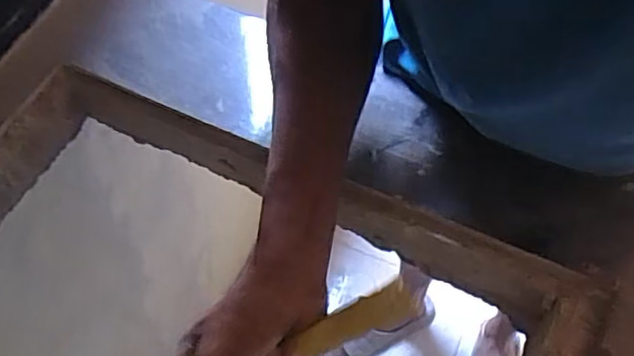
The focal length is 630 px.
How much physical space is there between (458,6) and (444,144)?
258mm

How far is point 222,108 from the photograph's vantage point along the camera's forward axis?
0.535m

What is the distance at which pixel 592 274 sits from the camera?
0.451 m

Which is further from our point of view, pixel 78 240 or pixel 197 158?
pixel 78 240

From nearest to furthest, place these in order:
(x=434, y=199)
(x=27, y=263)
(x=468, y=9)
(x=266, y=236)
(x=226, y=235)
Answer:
(x=468, y=9) → (x=266, y=236) → (x=434, y=199) → (x=27, y=263) → (x=226, y=235)

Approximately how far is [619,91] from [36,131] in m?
0.469

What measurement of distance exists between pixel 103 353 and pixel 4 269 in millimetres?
292

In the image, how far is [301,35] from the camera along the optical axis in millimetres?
417

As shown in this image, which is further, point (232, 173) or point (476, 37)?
point (232, 173)

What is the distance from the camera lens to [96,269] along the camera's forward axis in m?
0.852

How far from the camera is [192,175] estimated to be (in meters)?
1.001

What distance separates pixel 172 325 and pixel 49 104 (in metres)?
0.632

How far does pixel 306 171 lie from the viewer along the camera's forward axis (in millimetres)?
413

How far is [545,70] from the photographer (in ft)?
0.873

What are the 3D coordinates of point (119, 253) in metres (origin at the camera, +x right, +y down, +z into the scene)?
(-0.282, 0.110, 0.886)

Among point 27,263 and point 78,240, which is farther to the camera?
point 78,240

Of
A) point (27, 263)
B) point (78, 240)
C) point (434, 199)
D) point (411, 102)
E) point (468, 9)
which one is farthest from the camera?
point (78, 240)

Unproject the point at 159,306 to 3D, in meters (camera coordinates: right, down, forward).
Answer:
(-0.268, 0.219, 1.044)

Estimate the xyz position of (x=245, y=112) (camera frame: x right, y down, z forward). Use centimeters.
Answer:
(-5.9, -5.2, 52.7)

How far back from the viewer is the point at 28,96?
54.7cm

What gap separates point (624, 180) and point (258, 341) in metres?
0.303

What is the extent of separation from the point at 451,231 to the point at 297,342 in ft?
0.508

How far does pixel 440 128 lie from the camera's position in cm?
52.7
